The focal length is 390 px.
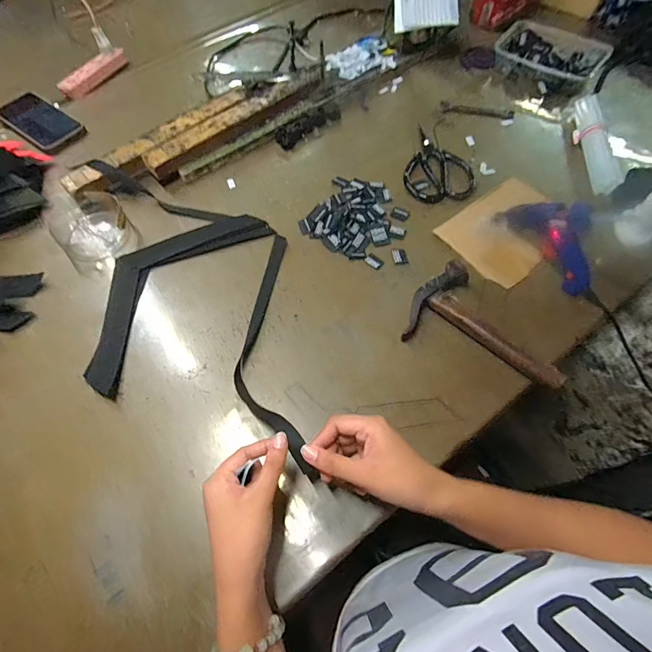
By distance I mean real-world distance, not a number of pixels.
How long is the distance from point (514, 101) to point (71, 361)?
0.843 metres

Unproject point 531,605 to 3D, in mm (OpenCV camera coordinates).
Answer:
(127, 175, 247)

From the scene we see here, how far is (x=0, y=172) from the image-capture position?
21.96 inches

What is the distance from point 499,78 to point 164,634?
965mm

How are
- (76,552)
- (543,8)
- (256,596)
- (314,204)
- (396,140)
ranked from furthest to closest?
(543,8) → (396,140) → (314,204) → (76,552) → (256,596)

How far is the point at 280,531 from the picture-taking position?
0.383 meters

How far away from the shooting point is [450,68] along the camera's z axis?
0.753 meters

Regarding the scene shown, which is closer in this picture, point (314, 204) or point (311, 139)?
point (314, 204)

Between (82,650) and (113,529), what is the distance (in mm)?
101

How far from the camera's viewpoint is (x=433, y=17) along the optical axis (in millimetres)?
694

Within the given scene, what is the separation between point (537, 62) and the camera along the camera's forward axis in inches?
29.62

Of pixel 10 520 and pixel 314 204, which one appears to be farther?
pixel 314 204

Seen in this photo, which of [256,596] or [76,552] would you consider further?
[76,552]

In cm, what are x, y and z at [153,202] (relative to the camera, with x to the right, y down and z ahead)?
(-26.3, -18.6, 59.1)

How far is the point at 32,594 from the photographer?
1.154ft

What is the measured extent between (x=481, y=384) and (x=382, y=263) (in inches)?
7.88

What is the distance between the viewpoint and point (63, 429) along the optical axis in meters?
0.425

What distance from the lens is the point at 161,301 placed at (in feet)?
1.671

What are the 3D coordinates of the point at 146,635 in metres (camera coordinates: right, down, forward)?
(-0.165, 0.284, 0.341)

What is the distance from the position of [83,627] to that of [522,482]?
3.138ft

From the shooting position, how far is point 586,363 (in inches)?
25.97

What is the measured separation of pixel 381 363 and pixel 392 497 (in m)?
0.174

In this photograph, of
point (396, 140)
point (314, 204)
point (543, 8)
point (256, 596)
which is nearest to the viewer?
point (256, 596)
